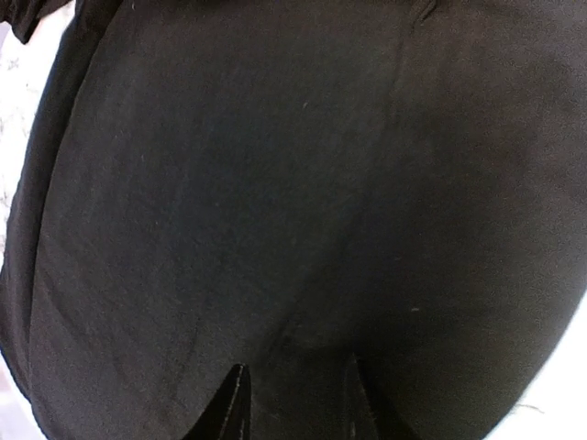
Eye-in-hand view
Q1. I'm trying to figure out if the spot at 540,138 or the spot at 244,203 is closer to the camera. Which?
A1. spot at 540,138

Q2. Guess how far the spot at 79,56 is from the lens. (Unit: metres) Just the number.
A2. 0.165

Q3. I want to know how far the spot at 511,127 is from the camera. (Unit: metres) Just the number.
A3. 0.077

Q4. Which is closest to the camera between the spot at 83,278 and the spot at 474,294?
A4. spot at 474,294

